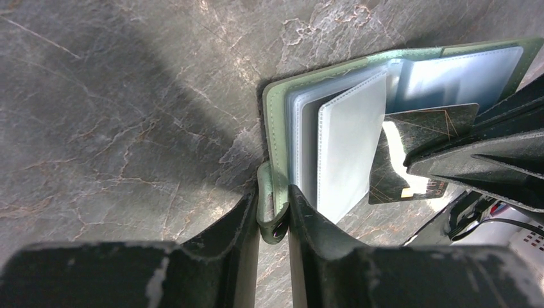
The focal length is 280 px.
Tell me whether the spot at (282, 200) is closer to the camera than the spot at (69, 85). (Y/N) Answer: N
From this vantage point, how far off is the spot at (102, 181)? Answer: ~10.8 centimeters
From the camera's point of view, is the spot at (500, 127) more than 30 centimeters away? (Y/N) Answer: N
